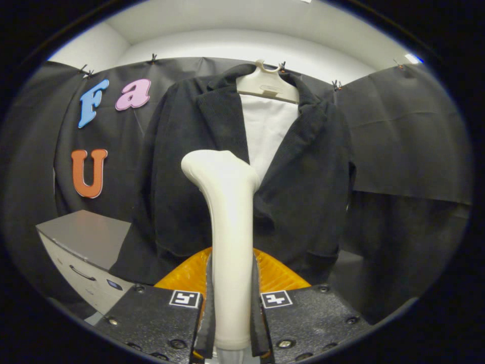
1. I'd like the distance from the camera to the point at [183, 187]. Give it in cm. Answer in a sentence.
The camera is separated from the point at [183, 187] by 22.2 cm.
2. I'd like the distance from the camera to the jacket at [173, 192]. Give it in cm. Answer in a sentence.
The camera is separated from the jacket at [173, 192] by 21.9 cm.
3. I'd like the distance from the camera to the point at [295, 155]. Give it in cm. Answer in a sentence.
The camera is separated from the point at [295, 155] by 25.3 cm.
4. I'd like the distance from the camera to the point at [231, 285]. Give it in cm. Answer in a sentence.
The camera is separated from the point at [231, 285] by 8.4 cm.
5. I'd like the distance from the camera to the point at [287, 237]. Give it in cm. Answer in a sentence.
The camera is separated from the point at [287, 237] by 24.3 cm.
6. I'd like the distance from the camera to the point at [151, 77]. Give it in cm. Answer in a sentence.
The camera is separated from the point at [151, 77] by 58.9 cm.
